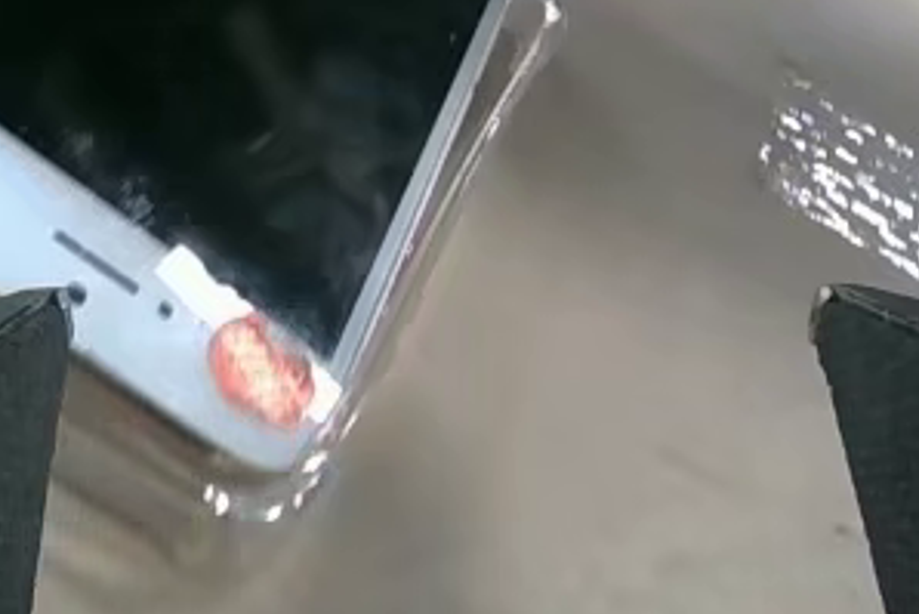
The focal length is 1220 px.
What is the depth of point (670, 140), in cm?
18.6
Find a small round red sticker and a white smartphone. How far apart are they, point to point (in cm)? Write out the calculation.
Small round red sticker: at (260, 374), depth ≈ 11.6 cm
White smartphone: at (177, 103), depth ≈ 13.1 cm
Offset across the image ≈ 3.0 cm
Depth offset = 13.1 − 11.6 = 1.5 cm
Distance = √(offset across the image² + depth offset²) = √(3.0² + 1.5²) = 3.4 cm
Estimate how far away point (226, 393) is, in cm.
11.3
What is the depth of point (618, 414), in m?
0.141
